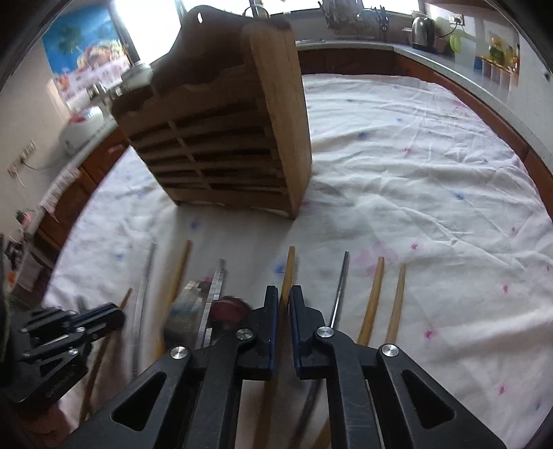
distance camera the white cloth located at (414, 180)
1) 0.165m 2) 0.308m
1
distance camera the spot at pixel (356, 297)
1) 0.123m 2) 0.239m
1
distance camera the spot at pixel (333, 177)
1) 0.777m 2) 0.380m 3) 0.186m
3
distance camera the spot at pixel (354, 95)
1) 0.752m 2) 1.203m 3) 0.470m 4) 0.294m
4
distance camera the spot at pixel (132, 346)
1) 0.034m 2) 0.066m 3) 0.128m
3
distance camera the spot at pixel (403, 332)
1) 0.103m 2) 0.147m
1
